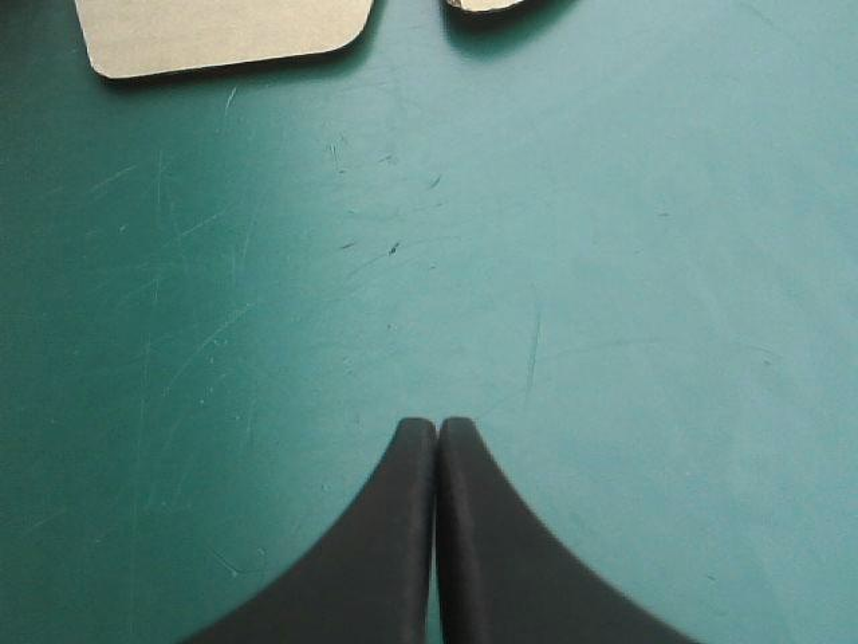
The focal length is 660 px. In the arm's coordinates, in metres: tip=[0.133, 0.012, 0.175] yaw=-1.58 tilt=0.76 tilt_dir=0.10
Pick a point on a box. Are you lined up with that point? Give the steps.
Box: at (228, 34)
Spot straight below the gripper: (459, 508)
Offset right in the image: about -0.102 m
Offset up in the image: about 0.199 m
Image right, in the arm's axes = (cos(yaw), sin(yaw)) = (cos(-1.58), sin(-1.58)) = (-0.009, -1.000)
Image up, in the arm's axes = (-sin(yaw), cos(yaw)) = (1.000, -0.009)
Move = offset right * image right + offset up * image up = -0.102 * (-0.009, -1.000) + 0.199 * (1.000, -0.009) = (0.200, 0.100) m
Goal = tip + move = (0.133, 0.012) + (0.200, 0.100) = (0.333, 0.112) m
Length of the move = sqrt(0.200^2 + 0.100^2) = 0.224 m
Lined up (within 0.02 m)? 0.224 >= 0.02, so no
